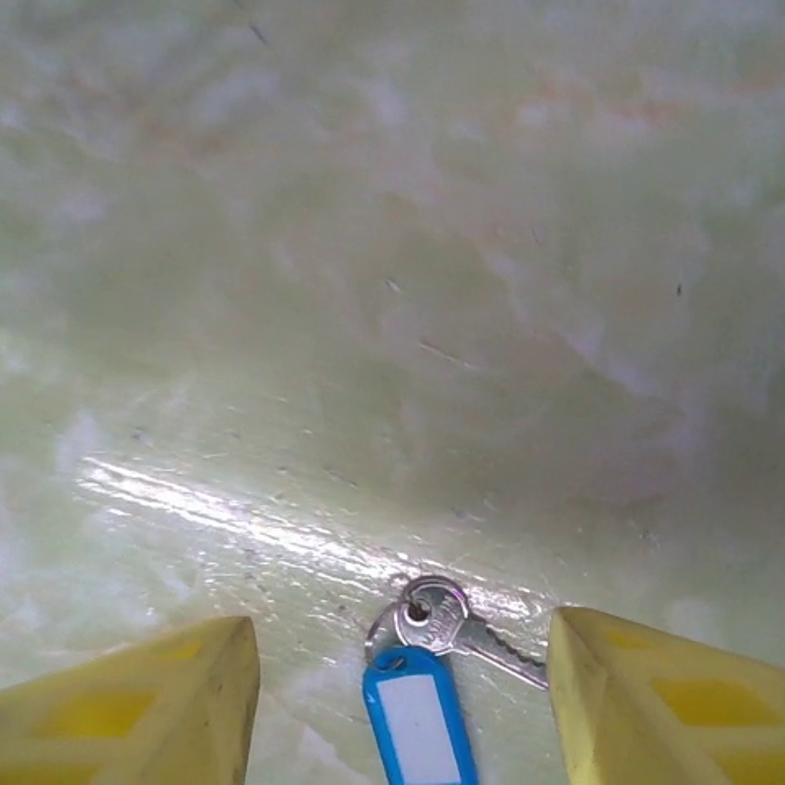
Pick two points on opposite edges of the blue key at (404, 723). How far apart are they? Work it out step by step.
True size ~ 2.2 cm
Edge pixels: (373, 732), (460, 709)
Size in the image = sqrt((460 - 373)**2 + (732 - 709)**2) = 90 px
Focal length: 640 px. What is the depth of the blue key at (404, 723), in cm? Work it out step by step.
Depth = focal length * true size / size in the image = 640 * 2.2 / 90 = 15.6 cm
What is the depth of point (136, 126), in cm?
15.1
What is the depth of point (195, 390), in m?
0.16
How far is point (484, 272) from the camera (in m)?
0.14
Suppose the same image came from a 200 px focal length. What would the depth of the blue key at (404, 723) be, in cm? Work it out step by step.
Depth = focal length * true size / size in the image = 200 * 2.2 / 90 = 4.9 cm
